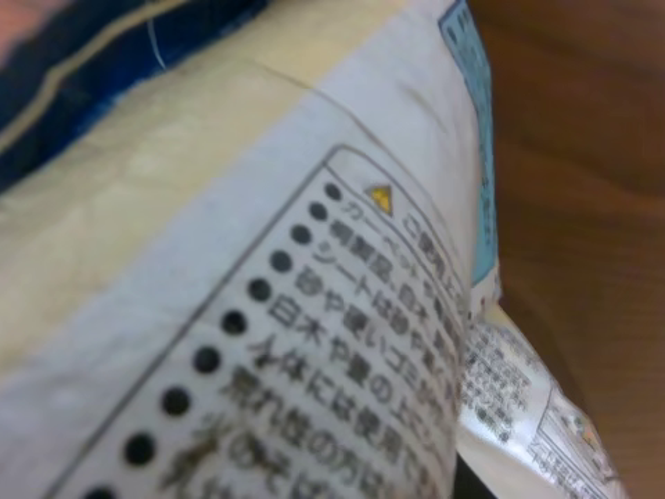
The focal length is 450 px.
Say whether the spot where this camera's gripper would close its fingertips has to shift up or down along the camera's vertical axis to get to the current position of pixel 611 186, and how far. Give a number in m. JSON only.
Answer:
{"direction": "up", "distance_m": 0.056}

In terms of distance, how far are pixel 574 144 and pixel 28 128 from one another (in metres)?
0.149

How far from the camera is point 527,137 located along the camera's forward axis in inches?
5.34

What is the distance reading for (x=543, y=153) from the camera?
139mm

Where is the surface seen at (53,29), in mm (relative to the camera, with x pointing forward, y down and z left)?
(91, -45, 57)

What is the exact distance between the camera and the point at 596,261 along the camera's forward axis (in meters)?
0.153

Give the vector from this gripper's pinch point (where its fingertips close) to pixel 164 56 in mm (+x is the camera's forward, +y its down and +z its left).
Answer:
(1, -76, 37)

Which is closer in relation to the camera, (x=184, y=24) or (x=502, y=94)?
(x=184, y=24)

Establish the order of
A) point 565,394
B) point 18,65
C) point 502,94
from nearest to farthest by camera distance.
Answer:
point 18,65
point 502,94
point 565,394

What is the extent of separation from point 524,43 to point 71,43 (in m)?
0.118

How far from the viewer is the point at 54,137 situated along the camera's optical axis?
92 millimetres

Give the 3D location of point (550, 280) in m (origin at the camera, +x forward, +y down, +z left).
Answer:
(0.148, 0.010, -0.073)

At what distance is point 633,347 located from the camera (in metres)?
0.167

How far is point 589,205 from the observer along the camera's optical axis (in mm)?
148

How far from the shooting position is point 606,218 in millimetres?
152

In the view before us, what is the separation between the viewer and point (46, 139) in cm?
9.2

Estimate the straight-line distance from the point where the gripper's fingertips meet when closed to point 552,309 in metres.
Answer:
0.092

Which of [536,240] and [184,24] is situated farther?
[536,240]

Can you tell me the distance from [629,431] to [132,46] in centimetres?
21.2

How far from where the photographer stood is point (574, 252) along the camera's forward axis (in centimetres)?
14.9

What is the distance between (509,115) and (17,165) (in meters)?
0.125

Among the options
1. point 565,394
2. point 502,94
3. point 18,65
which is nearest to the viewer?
point 18,65

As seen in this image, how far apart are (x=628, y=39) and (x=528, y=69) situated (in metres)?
0.042

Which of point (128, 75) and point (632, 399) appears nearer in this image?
point (128, 75)

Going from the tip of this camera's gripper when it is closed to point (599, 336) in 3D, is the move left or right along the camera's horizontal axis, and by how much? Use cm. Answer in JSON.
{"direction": "right", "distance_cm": 9.5}

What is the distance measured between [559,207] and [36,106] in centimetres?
14.5

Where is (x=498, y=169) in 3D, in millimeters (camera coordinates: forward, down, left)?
(134, -24, -50)
